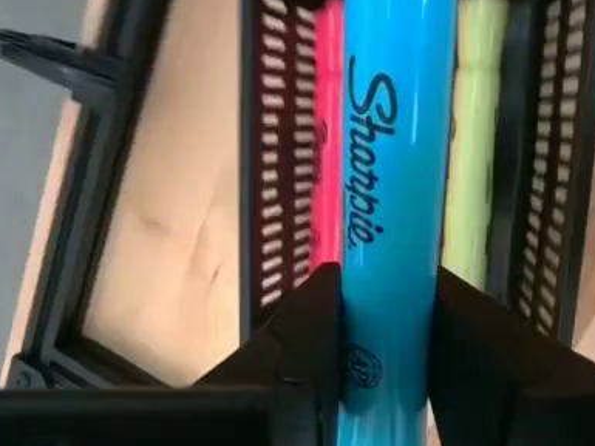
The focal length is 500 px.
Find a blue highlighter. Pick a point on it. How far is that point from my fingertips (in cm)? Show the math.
Where the fingertips would meet: pixel (383, 289), depth ≈ 11.0 cm
Blue highlighter: pixel (394, 138), depth ≈ 7.1 cm
Forward = object depth - fingertip depth = 7.1 - 11.0 = -3.9 cm
Right of the fingertips ≈ -0.2 cm
Down from the fingertips ≈ -2.8 cm
Distance = √(forward² + right² + down²) = √((-3.9)² + (-0.2)² + (-2.8)²) = 4.8 cm
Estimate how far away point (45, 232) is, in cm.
25.7
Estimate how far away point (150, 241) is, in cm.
25.5
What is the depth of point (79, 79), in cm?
21.7
